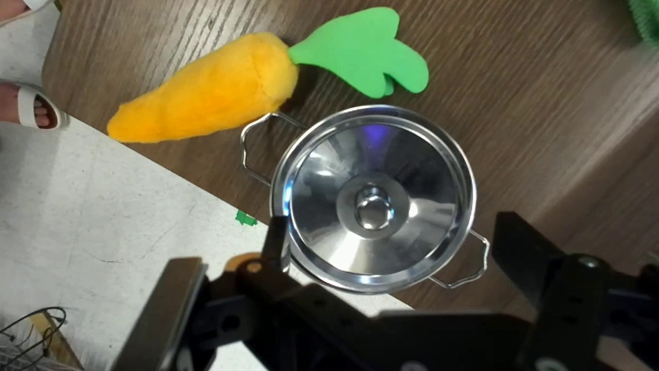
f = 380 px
is the lid at 324,206 thinner than 190 mm across
Reply YES or NO. Answer: YES
What distance is the plush carrot at 205,93 from the camera at? Reply in plain English. Answer: The plush carrot at 205,93 lies at roughly 173 mm from the camera.
Checking: how far is the lid at 324,206 from the plush carrot at 205,93? Reply in plain English. Answer: Measured in 3D, the distance from the lid at 324,206 to the plush carrot at 205,93 is 78 mm.
What's the range from the camera to the lid at 324,206? Reply in plain English. Answer: Looking through the camera, the lid at 324,206 is about 193 mm away.
